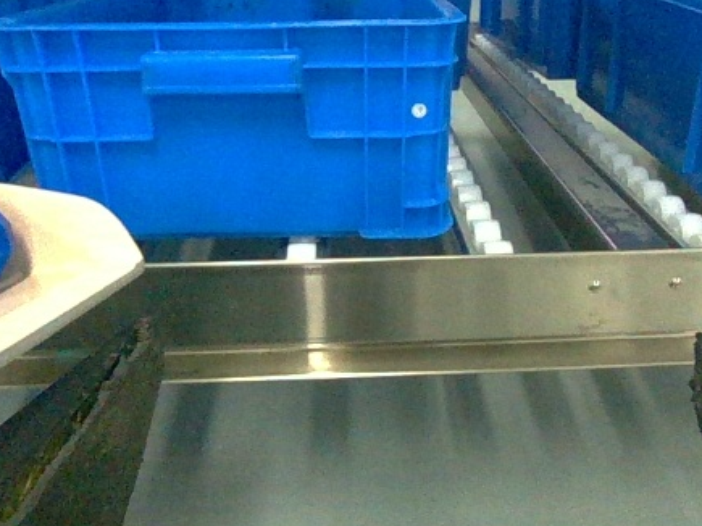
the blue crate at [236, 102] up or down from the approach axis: down
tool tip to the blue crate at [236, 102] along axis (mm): 334
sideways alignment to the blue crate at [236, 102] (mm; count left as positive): 100
